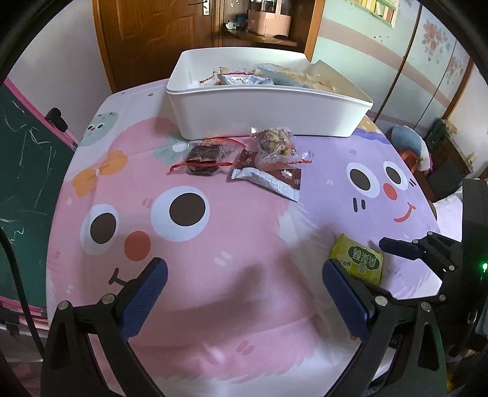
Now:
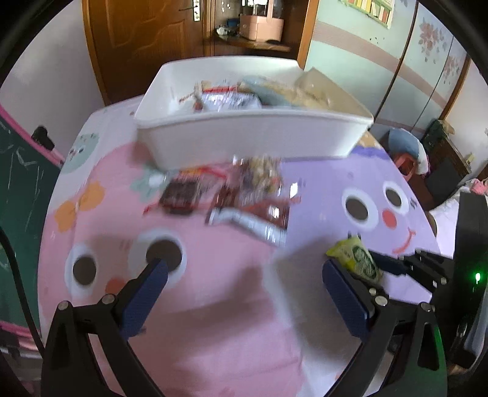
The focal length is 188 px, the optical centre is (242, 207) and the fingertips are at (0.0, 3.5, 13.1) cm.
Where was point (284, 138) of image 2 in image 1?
[296, 113]
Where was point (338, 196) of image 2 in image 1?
[343, 168]
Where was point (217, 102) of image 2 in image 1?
[239, 81]
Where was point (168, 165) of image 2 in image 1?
[192, 134]
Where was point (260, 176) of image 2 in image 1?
[276, 142]
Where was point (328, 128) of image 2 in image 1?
[334, 107]
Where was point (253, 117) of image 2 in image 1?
[270, 92]
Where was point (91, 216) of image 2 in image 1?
[112, 180]
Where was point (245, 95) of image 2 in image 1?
[262, 78]
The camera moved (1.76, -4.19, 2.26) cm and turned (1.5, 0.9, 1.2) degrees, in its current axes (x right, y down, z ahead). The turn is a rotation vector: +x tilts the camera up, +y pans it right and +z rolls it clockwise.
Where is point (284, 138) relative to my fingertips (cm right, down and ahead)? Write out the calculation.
Same point in image 1: (296, 113)
Lens distortion: too large to triangulate
Depth by eye ≈ 21.4 cm
Right of the camera ≈ 5.1 cm
Down from the camera ≈ -8.4 cm
Offset = (right, down, depth) - fingertips = (5.1, -8.4, 21.4) - (0.0, 3.5, 13.1) = (5.1, -11.9, 8.3) cm
Would the fingertips close on that exact spot? no
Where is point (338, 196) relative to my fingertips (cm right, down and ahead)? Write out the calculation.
Same point in image 1: (343, 168)
Lens distortion: too large to triangulate
Depth by eye ≈ 23.1 cm
Right of the camera ≈ 13.0 cm
Down from the camera ≈ -1.4 cm
Offset = (right, down, depth) - fingertips = (13.0, -1.4, 23.1) - (0.0, 3.5, 13.1) = (13.0, -4.9, 10.0) cm
Would the fingertips close on that exact spot? no
